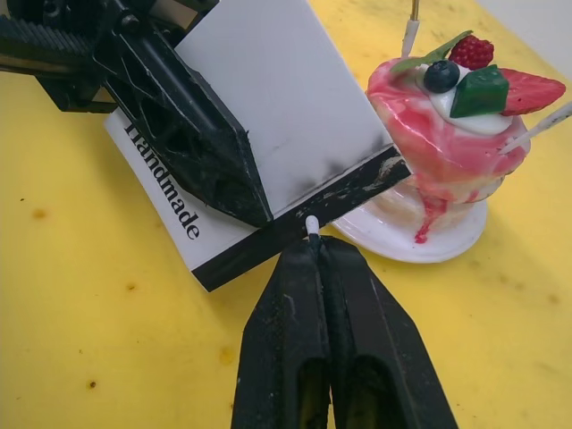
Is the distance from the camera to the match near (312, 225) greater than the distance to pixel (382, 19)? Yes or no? no
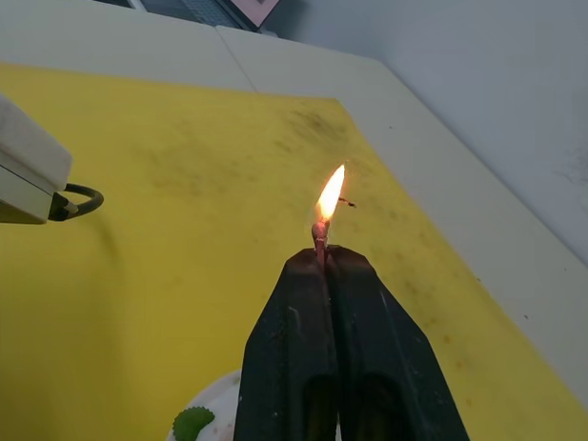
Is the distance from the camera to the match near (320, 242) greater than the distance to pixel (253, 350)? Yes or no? yes
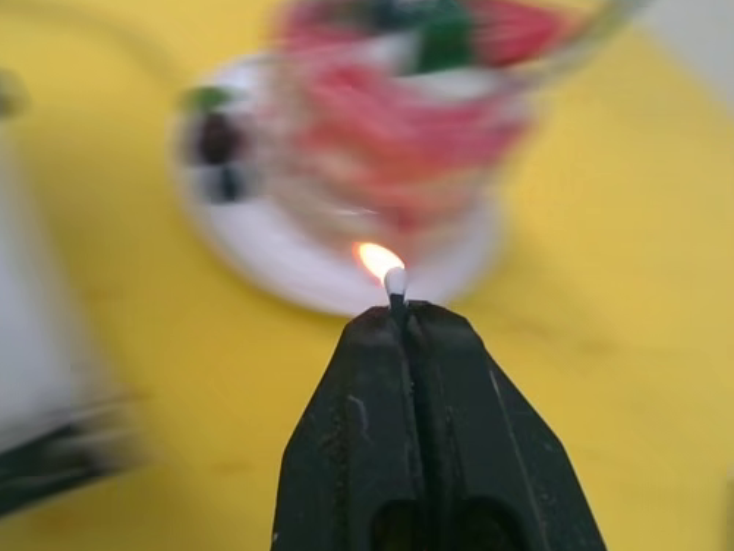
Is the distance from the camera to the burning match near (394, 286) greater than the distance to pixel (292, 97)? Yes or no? no
